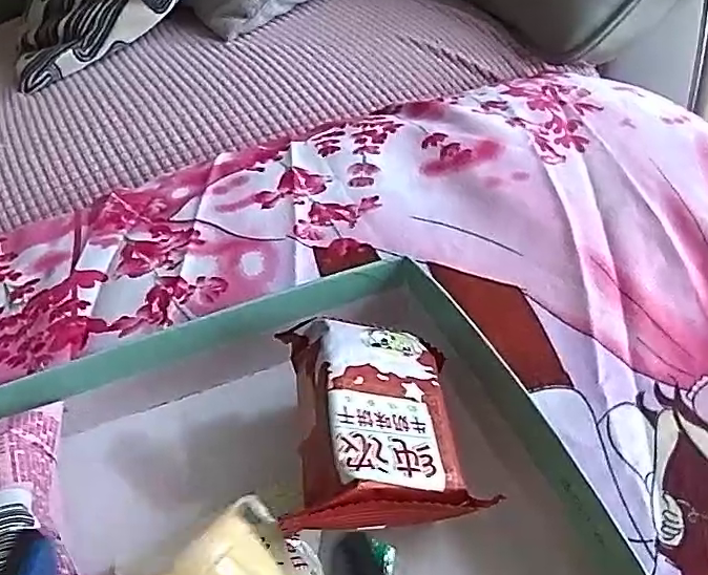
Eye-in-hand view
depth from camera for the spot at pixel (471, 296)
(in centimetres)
26.7
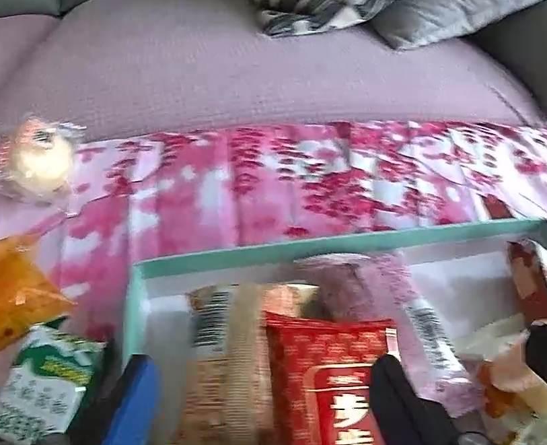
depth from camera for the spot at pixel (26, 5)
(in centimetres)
68.7
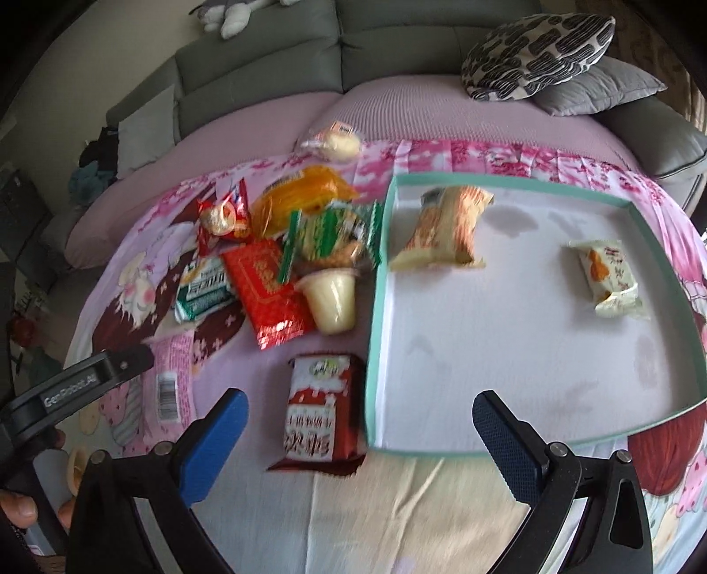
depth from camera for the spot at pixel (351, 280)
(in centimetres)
18.5
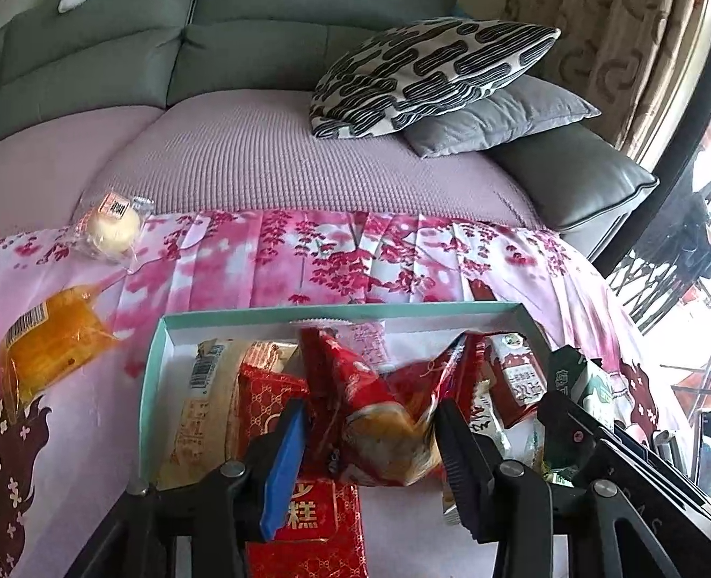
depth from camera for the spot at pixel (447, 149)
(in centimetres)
48.9
